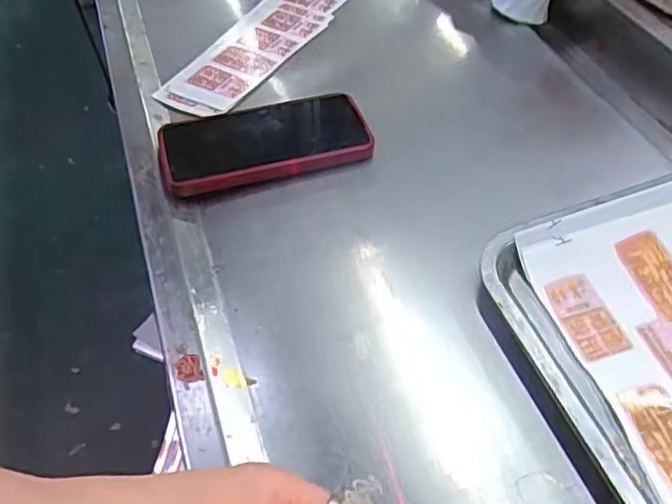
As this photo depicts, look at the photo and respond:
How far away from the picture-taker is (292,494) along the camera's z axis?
224 millimetres

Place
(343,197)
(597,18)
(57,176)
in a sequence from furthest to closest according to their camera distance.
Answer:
(57,176), (597,18), (343,197)

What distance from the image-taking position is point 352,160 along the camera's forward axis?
0.507 meters

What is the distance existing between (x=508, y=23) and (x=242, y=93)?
0.310m

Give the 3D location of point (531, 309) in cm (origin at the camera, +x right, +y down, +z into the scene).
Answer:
(12.6, 3.7, 40.1)

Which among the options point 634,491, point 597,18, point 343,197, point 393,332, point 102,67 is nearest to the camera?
point 634,491

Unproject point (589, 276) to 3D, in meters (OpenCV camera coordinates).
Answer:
(0.170, 0.016, 0.417)

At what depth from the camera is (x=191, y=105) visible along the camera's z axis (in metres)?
0.564

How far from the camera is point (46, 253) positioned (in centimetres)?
141.0

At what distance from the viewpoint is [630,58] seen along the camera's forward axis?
607 mm

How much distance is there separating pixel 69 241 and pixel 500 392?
51.01 inches

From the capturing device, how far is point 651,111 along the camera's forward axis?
58.2 centimetres

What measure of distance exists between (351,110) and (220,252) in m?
0.182

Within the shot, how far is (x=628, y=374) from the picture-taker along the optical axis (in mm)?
375

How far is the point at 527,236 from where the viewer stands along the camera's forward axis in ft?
1.406

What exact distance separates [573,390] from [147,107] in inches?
16.81

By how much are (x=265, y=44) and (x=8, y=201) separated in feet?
3.714

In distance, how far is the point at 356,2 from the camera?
3.149 ft

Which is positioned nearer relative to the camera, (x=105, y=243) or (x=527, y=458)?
(x=527, y=458)

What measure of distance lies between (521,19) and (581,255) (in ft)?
1.163

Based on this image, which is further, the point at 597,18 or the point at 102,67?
the point at 102,67

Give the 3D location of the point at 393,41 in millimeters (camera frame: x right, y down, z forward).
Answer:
(99, -366, 1084)

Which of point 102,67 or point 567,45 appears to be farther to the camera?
point 102,67
